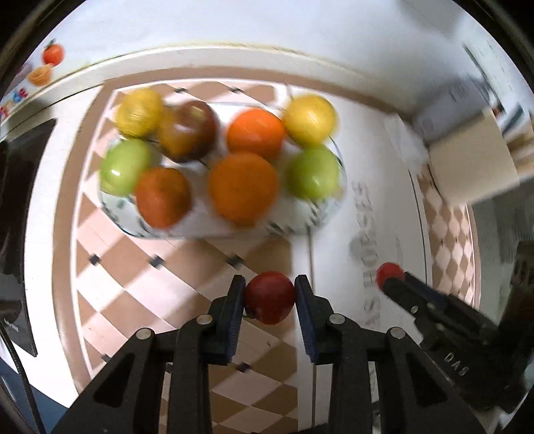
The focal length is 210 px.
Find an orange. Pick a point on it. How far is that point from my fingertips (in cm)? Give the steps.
Where the fingertips would meet: at (268, 279), depth ≈ 13.1 cm
Orange: at (243, 181), depth ≈ 16.3 cm
Ahead = object depth - fingertip depth = 16.3 - 13.1 = 3.2 cm
Right of the fingertips ≈ -2.0 cm
Down from the fingertips ≈ -7.1 cm
Total distance = √(ahead² + right² + down²) = √(3.2² + (-2.0)² + (-7.1)²) = 8.0 cm
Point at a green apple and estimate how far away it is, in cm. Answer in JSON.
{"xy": [126, 160], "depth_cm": 14.3}
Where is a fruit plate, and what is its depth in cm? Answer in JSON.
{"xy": [292, 214], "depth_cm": 21.4}
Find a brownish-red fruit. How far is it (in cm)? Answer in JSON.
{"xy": [164, 201], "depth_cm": 14.7}
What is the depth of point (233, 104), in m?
0.24
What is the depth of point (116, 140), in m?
0.20
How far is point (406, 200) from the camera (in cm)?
28.6
